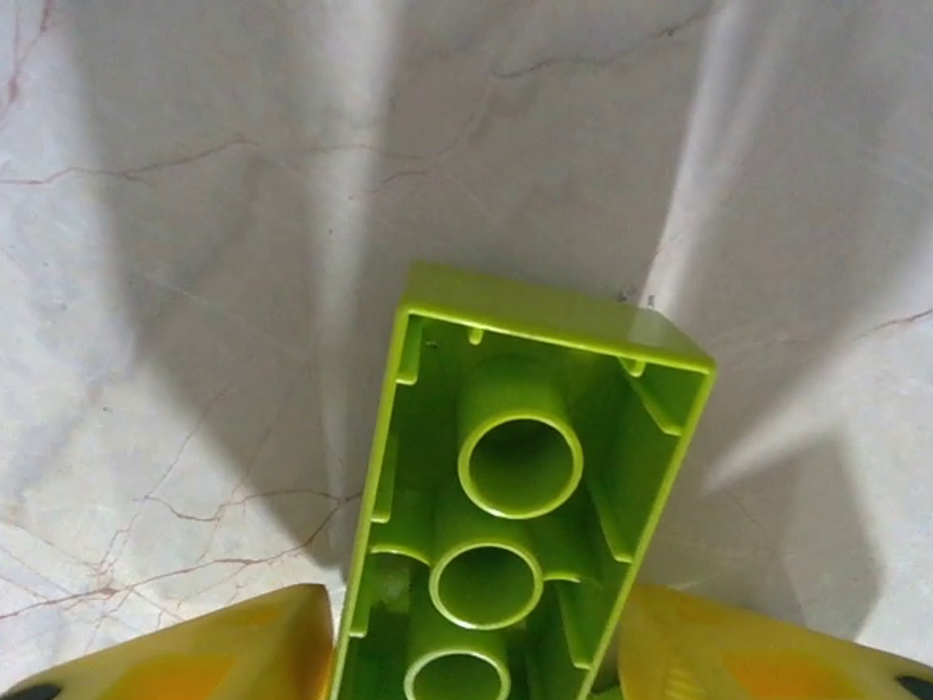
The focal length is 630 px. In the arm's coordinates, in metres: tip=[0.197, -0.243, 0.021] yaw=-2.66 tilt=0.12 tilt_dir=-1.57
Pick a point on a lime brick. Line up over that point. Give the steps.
Lime brick: at (511, 524)
Where the gripper would land: (473, 618)
Gap right in the image ≈ 0.004 m
Gap up in the image ≈ 0.021 m
Image right, in the arm's axes = (cos(yaw), sin(yaw)) = (cos(-2.66), sin(-2.66)) = (-0.886, -0.463)
Image up, in the arm's axes = (-sin(yaw), cos(yaw)) = (0.463, -0.886)
Move = gap right × image right + gap up × image up = 0.004 × (-0.886, -0.463) + 0.021 × (0.463, -0.886) = (0.006, -0.020) m
New position = tip + move = (0.197, -0.243) + (0.006, -0.020) = (0.203, -0.263) m
Length of the move = √(0.006² + (-0.020)²) = 0.021 m
Lined up already (within 0.02 m)? 0.021 ≥ 0.02, so no
